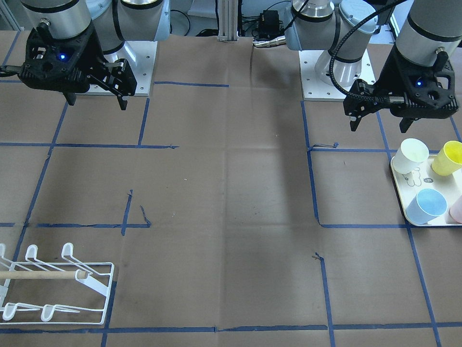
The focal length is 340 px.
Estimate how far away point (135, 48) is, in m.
1.133
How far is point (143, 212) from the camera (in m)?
0.863
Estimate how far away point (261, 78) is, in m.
1.109
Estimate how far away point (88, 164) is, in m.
0.922
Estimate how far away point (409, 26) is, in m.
0.434
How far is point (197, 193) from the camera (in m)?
0.897
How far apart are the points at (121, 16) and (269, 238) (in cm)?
71.4
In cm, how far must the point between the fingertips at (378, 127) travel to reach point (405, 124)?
4.7
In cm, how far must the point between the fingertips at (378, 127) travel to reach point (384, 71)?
13.3
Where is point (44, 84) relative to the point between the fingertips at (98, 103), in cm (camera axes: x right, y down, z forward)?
0.8, 1.2, -17.3
